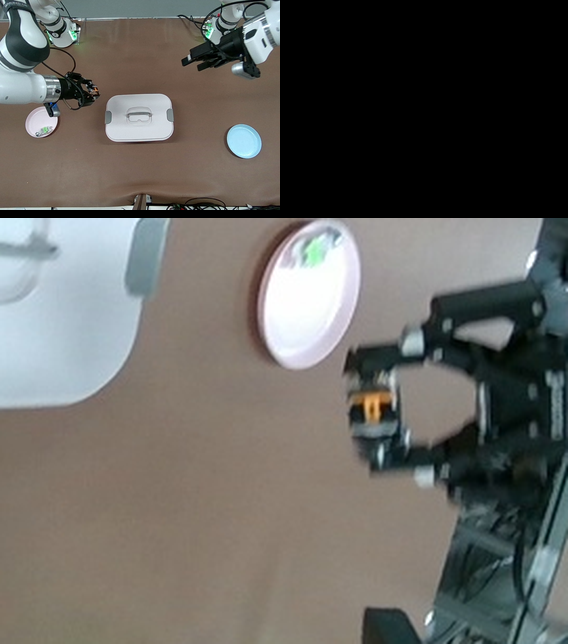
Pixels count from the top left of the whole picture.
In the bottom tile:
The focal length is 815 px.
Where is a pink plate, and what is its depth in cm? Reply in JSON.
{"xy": [302, 296], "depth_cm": 100.5}
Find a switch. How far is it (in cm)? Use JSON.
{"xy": [371, 412], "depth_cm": 45.3}
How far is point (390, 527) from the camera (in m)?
1.333
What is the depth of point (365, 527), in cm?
127.7
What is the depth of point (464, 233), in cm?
125.6
